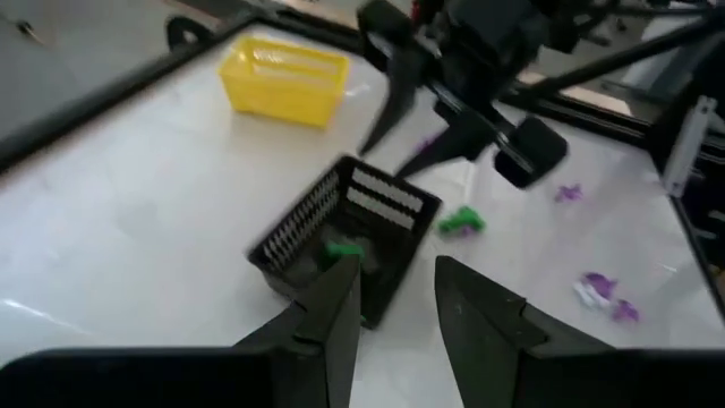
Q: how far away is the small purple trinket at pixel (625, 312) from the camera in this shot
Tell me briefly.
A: It's about 0.363 m away.
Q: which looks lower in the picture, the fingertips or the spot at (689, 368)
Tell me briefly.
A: The spot at (689, 368) is lower in the picture.
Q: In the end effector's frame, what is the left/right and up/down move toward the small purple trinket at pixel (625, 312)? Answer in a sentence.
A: It's 0.249 m to the right and 0.167 m down in the gripper's frame.
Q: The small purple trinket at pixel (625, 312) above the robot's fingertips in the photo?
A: No.
